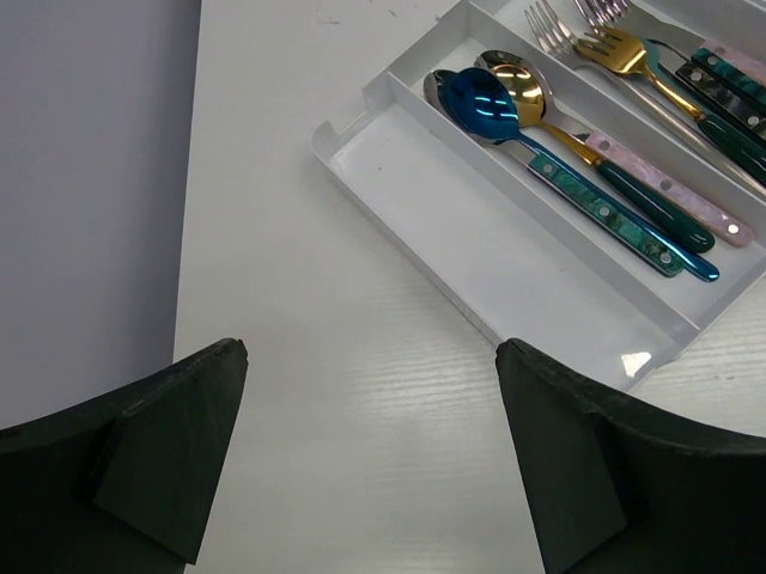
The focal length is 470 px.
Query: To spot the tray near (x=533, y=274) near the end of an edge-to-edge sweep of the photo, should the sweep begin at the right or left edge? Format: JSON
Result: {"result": "left"}
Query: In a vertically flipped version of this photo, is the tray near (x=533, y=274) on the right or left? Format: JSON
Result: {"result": "right"}
